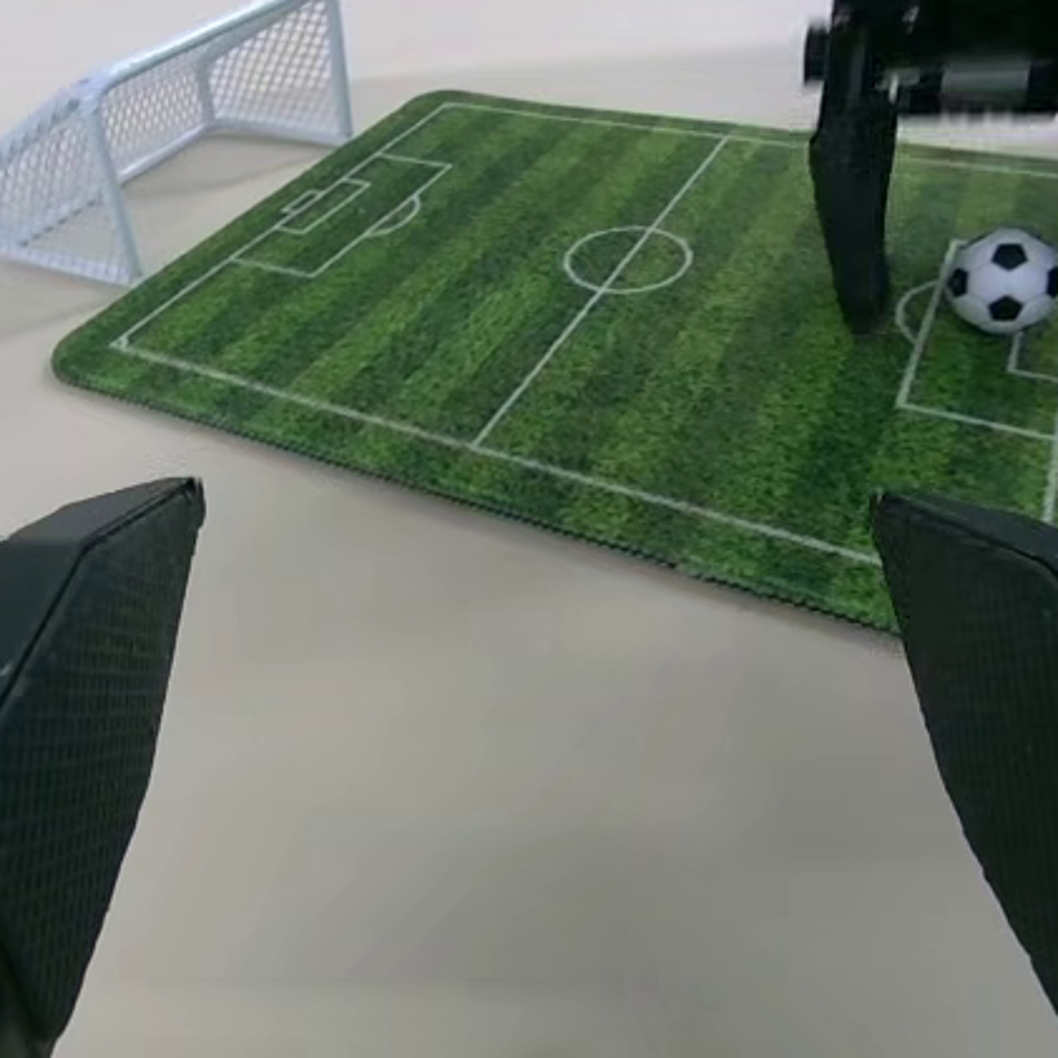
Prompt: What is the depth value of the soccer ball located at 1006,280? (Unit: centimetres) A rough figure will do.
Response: 21 cm

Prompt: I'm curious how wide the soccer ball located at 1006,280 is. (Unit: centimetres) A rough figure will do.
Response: 2 cm

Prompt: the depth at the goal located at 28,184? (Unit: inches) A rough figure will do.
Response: 12 in

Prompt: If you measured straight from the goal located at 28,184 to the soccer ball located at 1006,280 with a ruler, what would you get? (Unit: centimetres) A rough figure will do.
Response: 26 cm

